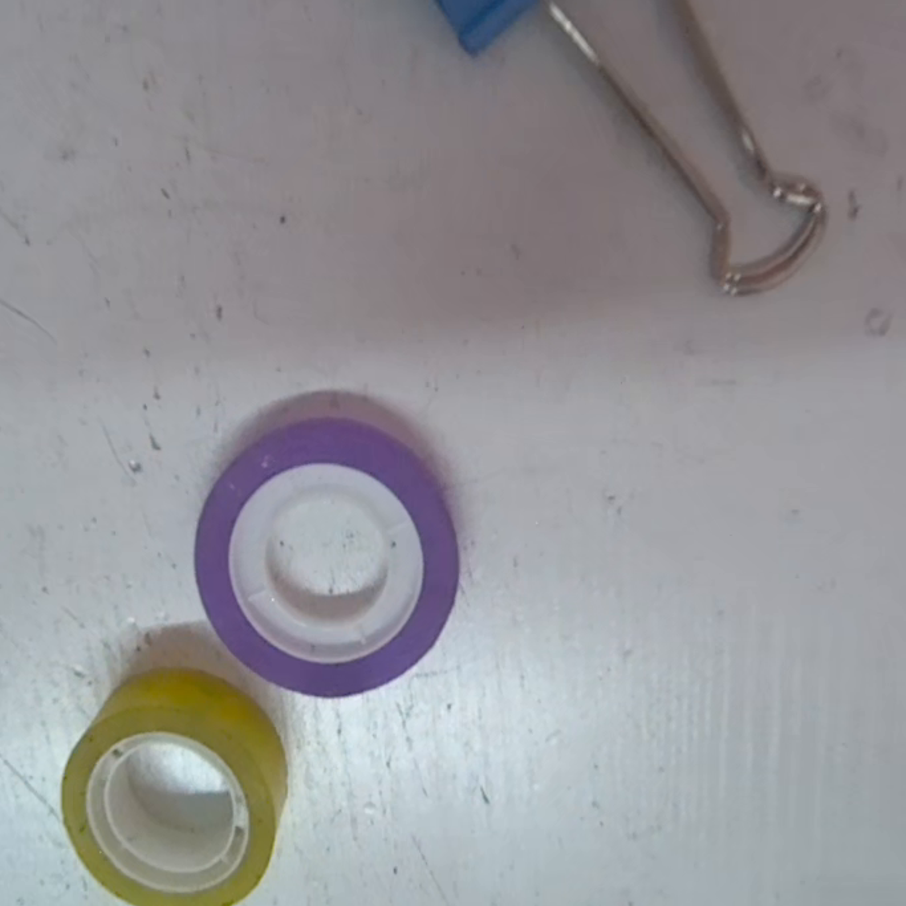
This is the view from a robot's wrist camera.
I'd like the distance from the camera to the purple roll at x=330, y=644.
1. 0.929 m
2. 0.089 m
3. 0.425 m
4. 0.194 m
4. 0.194 m
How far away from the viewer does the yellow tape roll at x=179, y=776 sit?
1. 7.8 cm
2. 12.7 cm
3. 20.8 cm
3. 20.8 cm
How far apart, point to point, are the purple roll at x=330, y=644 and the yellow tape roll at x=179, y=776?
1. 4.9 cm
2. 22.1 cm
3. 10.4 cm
1. 4.9 cm
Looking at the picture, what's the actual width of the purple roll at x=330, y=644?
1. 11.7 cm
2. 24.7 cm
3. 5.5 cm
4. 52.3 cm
3. 5.5 cm
